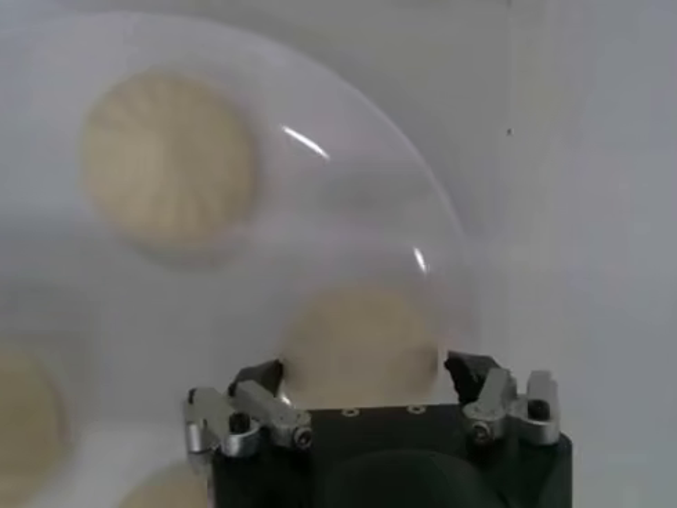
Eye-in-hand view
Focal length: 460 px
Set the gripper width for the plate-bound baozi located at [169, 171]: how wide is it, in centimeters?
8.2
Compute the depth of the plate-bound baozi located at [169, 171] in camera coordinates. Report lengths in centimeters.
22.4
